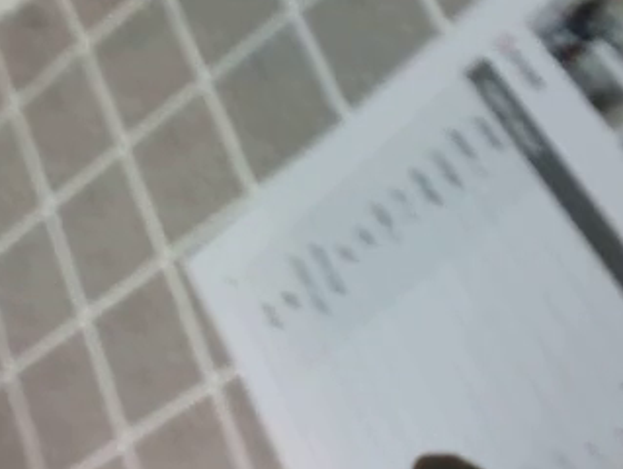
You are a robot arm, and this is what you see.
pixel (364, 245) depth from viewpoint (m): 0.359
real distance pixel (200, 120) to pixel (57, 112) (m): 0.070
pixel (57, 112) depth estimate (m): 0.443
